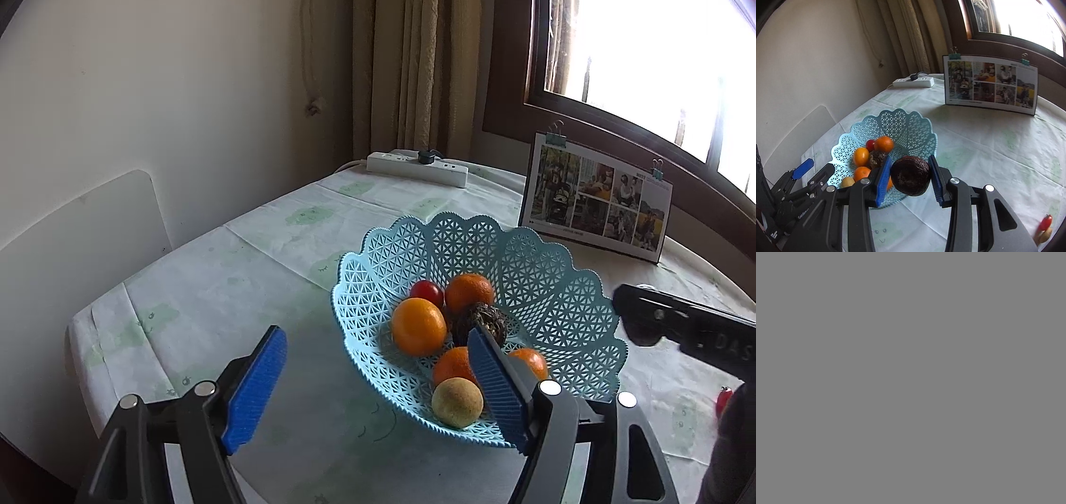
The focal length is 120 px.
### In the actual world, pixel (x=845, y=136) is how far from pixel (x=955, y=55)? Report lengths in cm. No need to be exact. Digits only.
34

### How much distance separates the camera from the small tan fruit at (x=847, y=182)? Report lengths in cm. No need to be exact. Digits only.
16

### Camera-to-tablecloth at (x=988, y=147) range? Report lengths in cm. No need to be exact. Digits only.
19

### Which is closer to where the photo was taken from, the small red fruit at (x=870, y=145) or pixel (x=921, y=100)?
small red fruit at (x=870, y=145)

### Find the depth of the basket at (x=911, y=127). Report lengths in cm. No need to be exact. Digits only.
25

### need distance the small red fruit at (x=870, y=145) to pixel (x=921, y=100)
Report lengths in cm. No need to be exact. Digits only.
22

